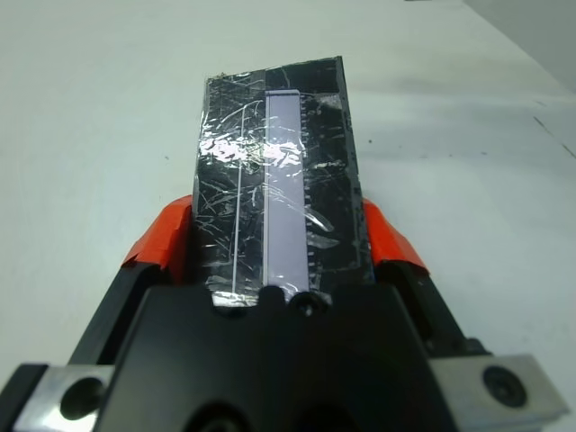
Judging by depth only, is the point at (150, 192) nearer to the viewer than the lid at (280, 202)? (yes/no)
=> no
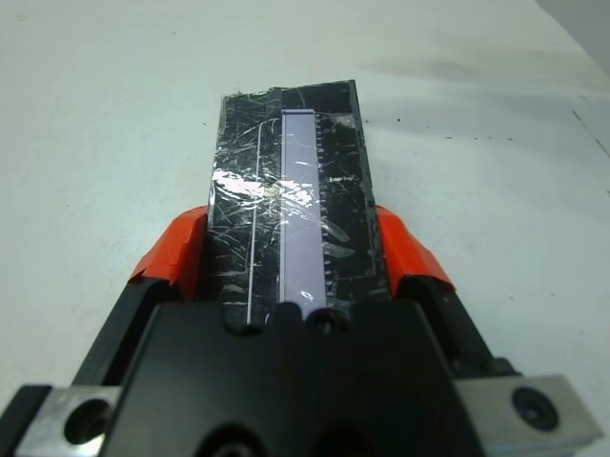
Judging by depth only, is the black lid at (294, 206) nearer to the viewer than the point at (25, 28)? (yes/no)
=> yes
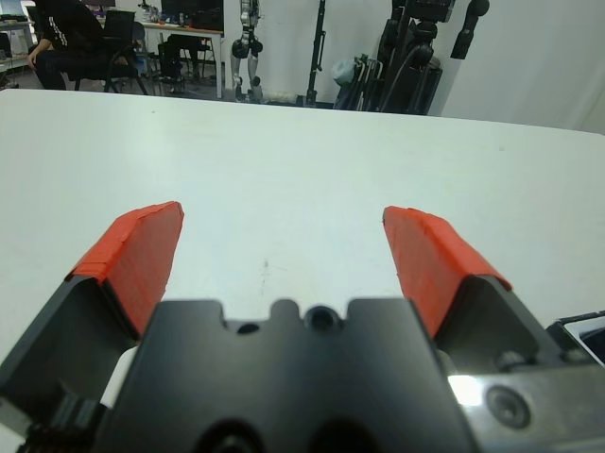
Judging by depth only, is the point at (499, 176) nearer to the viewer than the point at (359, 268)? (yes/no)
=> no
